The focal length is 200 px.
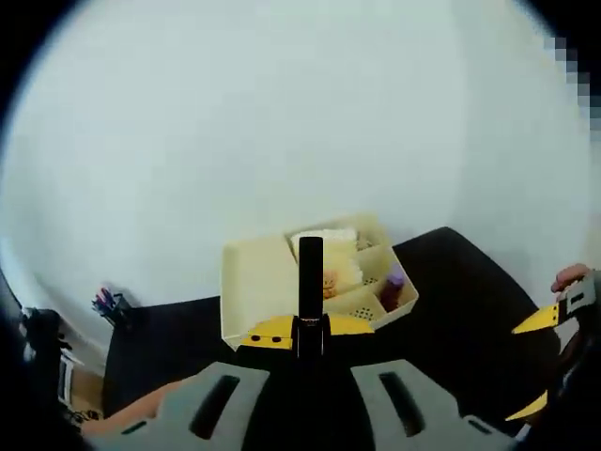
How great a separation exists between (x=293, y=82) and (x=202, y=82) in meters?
0.152

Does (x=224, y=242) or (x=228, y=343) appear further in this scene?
(x=224, y=242)

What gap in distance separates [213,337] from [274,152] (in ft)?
1.317

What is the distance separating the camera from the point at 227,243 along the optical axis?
391 mm

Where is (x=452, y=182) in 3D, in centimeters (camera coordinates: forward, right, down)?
(52.0, 49.6, -14.2)

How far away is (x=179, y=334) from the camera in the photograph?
1.152 ft

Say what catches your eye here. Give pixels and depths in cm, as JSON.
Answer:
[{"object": "organizer", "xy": [258, 281], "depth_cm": 31.2}, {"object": "black bottle", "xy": [311, 281], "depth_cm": 11.5}]

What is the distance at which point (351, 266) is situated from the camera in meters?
0.389

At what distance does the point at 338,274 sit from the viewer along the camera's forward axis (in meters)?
0.381

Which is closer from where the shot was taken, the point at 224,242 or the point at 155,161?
the point at 155,161

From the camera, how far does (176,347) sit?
0.320 m

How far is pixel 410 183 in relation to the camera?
0.462m

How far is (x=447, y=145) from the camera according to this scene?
437mm

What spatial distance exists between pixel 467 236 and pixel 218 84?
2.682 ft

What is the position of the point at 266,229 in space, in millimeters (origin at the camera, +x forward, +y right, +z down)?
(402, -77, 9)

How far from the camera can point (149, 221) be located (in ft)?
1.015

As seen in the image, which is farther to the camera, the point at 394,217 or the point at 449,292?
the point at 394,217

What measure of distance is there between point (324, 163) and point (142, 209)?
14.63 inches
